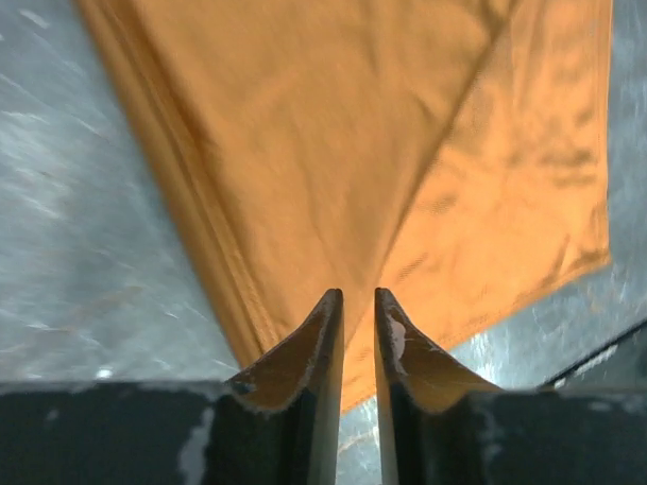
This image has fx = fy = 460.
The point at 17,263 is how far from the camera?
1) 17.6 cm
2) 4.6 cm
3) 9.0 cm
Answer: 1
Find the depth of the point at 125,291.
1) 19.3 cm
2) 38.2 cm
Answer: 1
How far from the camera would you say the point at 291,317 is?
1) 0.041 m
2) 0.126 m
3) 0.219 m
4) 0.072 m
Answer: 3
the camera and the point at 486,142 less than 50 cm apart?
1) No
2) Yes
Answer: 2
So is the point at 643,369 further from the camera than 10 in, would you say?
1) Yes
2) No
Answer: 1
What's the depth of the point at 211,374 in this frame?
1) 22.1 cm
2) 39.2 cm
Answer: 1
